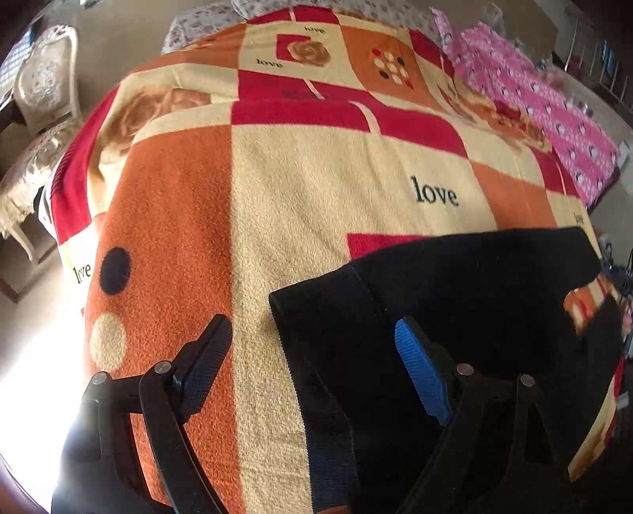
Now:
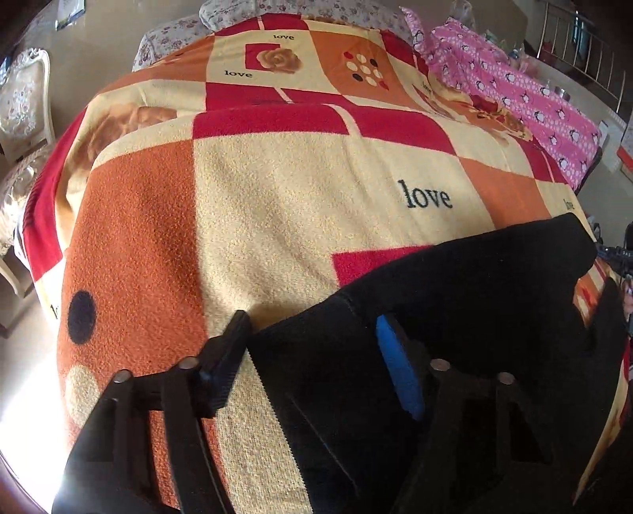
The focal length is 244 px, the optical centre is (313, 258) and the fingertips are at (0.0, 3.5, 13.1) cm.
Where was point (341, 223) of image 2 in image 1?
[357, 208]
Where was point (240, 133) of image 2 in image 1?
[274, 123]
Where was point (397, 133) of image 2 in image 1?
[414, 134]
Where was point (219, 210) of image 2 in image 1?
[253, 188]
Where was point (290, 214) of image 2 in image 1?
[314, 197]
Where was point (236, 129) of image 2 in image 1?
[271, 119]
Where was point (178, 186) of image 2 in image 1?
[216, 164]
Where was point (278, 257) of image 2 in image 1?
[300, 231]
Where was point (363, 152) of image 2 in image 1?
[382, 148]
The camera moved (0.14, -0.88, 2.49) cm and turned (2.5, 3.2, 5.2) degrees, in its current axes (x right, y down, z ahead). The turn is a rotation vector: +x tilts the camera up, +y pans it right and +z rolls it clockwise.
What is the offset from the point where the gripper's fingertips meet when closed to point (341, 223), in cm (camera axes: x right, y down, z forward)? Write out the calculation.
Match in image 1: (357, 208)
Lens distortion: small
With the camera's turn undone = (357, 208) rotated by (-2.5, -3.2, -5.2) degrees = (339, 216)
Shift in y = 216 − 223 = -7 px, too small to triangulate
Estimated depth ≈ 15.8 cm
Right of the camera = (x − centre x) × depth / focal length = (341 − 313) × 15.8 / 244 = 1.8 cm
Down from the camera = (y − centre y) × depth / focal length = (223 − 258) × 15.8 / 244 = -2.3 cm
Offset = (right, down, depth) − fingertips = (1.8, -2.3, 15.8) − (0.0, 3.5, 13.1) = (1.8, -5.8, 2.7) cm
If I closed now, would that point be between the fingertips? no
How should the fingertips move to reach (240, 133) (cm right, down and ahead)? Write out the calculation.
Match in image 1: (274, 123)
Lens distortion: too large to triangulate
Estimated depth ≈ 16.3 cm
Right of the camera ≈ -5.5 cm
Down from the camera ≈ -9.6 cm
Offset = (right, down, depth) − fingertips = (-5.5, -9.6, 16.3) − (0.0, 3.5, 13.1) = (-5.5, -13.1, 3.2) cm
If I closed now, would that point be between the fingertips? no
